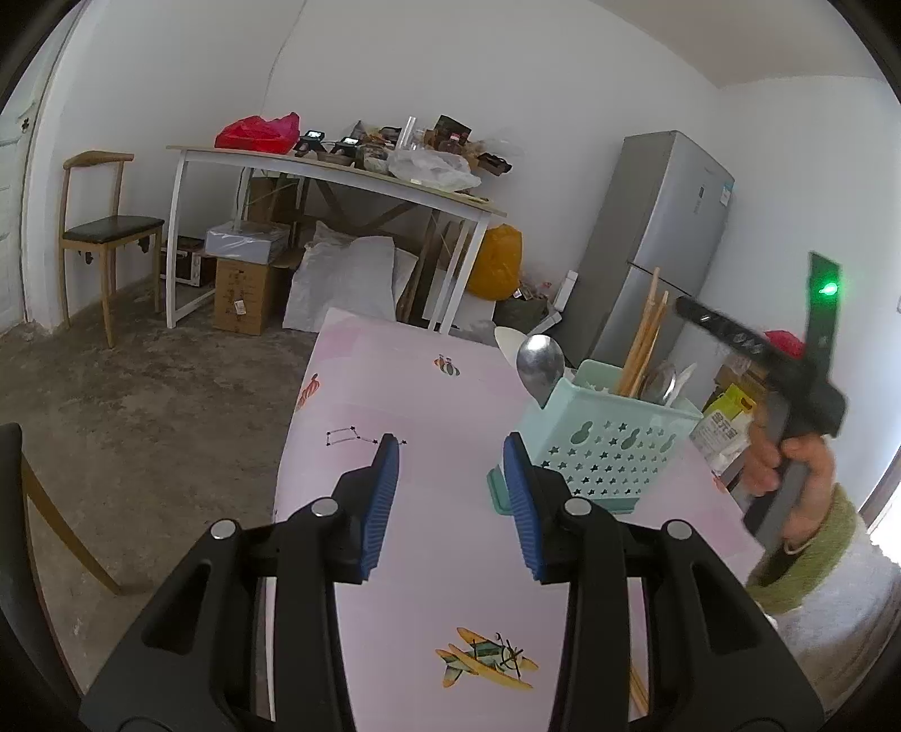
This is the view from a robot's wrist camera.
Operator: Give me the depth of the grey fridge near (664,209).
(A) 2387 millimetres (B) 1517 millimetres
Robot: (B)
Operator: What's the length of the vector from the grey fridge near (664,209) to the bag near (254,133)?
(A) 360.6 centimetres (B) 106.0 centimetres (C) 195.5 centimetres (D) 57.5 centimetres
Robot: (C)
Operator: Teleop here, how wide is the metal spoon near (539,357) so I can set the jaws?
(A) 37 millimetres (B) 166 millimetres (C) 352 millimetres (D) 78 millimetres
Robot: (A)
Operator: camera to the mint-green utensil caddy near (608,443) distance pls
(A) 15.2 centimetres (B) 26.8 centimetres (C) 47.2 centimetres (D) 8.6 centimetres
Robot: (B)
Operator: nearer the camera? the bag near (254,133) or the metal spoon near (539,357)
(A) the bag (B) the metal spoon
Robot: (B)
